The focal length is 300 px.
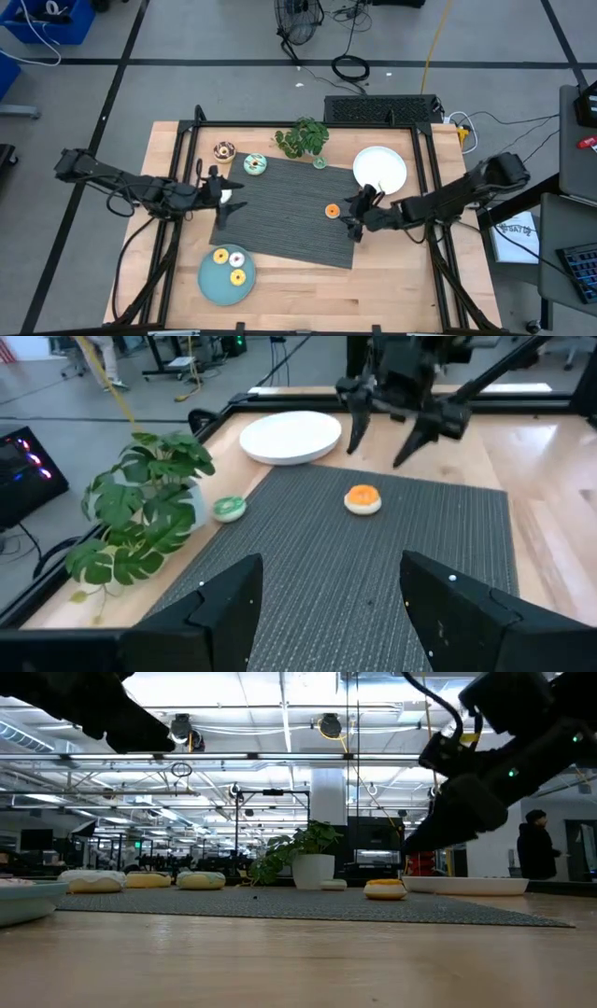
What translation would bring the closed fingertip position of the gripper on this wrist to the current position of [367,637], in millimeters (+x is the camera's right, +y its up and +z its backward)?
(53, -102, -173)

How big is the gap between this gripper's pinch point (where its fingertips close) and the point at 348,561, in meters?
0.252

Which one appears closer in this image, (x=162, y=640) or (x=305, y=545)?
(x=162, y=640)

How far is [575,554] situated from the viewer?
329mm

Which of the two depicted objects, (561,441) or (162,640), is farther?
(561,441)

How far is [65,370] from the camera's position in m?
4.955

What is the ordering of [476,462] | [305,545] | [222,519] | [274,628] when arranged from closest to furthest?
[274,628]
[305,545]
[222,519]
[476,462]

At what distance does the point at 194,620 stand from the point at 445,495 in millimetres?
432

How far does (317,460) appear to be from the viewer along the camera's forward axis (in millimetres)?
533

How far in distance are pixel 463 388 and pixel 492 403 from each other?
6.6cm

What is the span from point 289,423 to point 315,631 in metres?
0.459

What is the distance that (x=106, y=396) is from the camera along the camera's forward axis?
388.3cm

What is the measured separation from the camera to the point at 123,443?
107.27 inches

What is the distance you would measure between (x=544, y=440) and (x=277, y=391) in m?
0.603

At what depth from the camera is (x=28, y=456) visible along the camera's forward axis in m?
1.992

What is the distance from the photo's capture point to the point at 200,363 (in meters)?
4.337

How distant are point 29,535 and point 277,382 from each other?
2714mm

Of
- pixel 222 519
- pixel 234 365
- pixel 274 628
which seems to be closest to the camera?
pixel 274 628

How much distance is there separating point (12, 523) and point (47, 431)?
1.697 meters

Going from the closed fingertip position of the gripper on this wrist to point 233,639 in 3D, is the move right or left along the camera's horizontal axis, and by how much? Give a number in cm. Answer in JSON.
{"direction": "left", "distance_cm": 2.7}

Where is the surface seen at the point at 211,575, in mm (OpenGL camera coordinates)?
(-106, -81, -358)

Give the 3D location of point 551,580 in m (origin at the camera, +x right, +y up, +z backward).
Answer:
(0.258, -0.076, -0.308)

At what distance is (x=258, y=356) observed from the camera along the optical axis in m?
4.622

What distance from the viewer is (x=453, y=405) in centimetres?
36.5

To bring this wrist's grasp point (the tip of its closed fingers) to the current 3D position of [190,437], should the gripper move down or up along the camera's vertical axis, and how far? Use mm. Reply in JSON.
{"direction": "up", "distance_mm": 104}

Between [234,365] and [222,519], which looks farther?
[234,365]

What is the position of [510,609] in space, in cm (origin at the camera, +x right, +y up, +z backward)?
(4.4, -2.2, -6.3)
